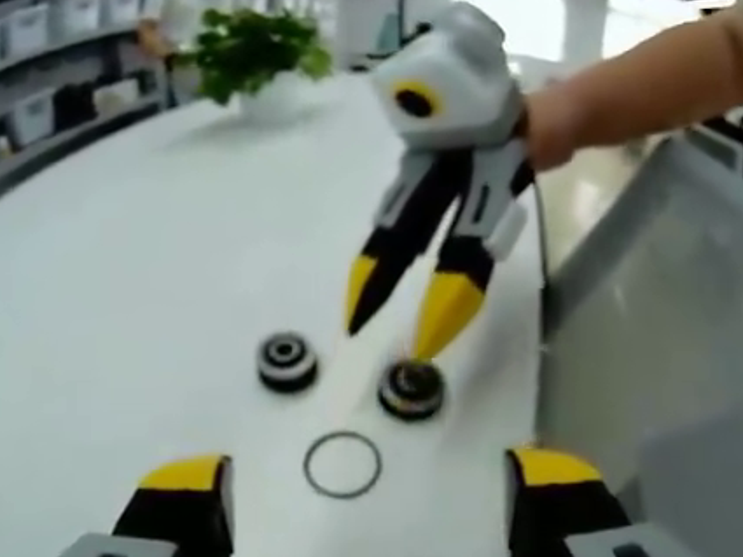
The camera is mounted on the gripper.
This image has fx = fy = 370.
(1) For this photo, is the small wheel near column 287, row 360 or the potted plant near column 252, row 56 closer to the camera?
Solution: small wheel
(2) 7cm of clearance, enough for the small wheel near column 287, row 360? (yes/no)
Solution: yes
(3) Using depth, how far is the potted plant near column 252, row 56 from the small wheel near column 287, row 360? Give it in cm. Digits only.
Solution: 70.5
